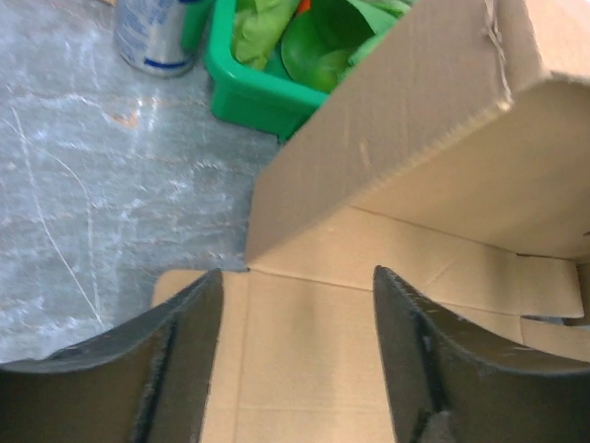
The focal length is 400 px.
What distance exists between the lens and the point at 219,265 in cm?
24.3

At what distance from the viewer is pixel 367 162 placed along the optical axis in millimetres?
143

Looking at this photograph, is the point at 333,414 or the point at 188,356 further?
the point at 333,414

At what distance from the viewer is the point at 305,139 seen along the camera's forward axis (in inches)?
7.93

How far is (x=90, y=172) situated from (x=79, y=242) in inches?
1.64

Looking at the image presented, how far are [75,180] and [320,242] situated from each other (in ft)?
0.50

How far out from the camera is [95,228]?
0.22 metres

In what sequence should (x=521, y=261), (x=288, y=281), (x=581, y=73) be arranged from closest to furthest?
1. (x=581, y=73)
2. (x=288, y=281)
3. (x=521, y=261)

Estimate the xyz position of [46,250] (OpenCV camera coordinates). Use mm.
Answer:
(-129, 15, 207)

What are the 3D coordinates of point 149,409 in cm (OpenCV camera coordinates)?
(-2.9, 3.7, 7.8)

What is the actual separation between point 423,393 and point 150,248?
7.17 inches

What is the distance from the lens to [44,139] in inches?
8.82

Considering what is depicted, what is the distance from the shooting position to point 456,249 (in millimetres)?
311

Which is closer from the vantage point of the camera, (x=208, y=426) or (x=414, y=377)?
(x=414, y=377)

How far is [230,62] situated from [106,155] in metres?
0.09

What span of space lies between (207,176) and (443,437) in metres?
0.21

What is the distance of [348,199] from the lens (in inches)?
5.96

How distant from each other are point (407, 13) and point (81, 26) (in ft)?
0.71

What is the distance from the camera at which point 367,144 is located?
146 mm

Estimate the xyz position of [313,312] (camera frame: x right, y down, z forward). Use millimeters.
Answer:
(12, 59, 257)

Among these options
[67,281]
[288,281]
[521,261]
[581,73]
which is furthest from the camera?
[521,261]

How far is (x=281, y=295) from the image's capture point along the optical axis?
25.2cm

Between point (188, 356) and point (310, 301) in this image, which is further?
point (310, 301)
